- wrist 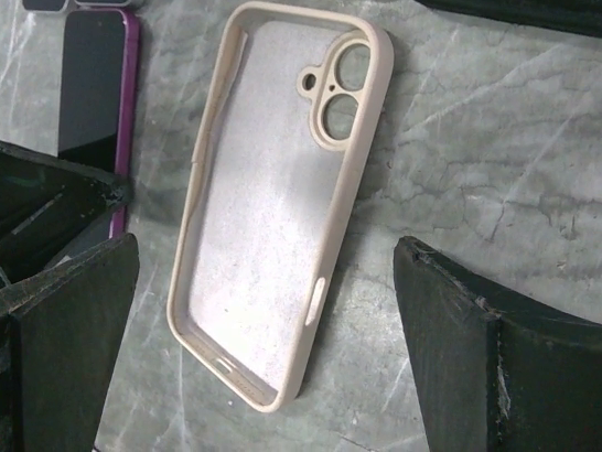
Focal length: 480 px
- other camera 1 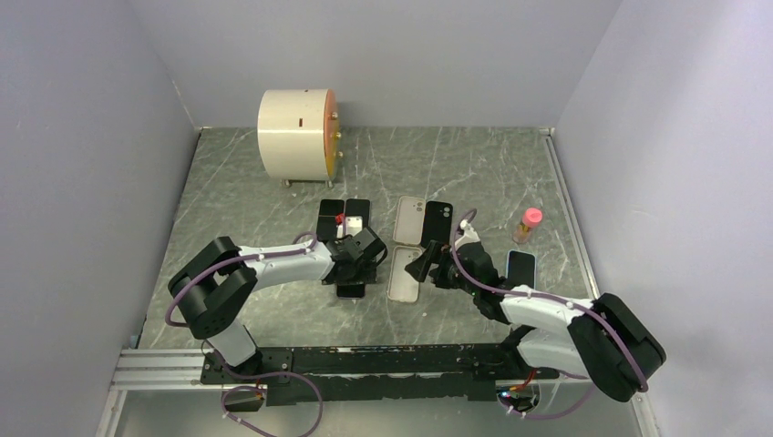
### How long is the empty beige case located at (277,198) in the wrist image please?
6.0 inches

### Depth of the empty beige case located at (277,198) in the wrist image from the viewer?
7.4 inches

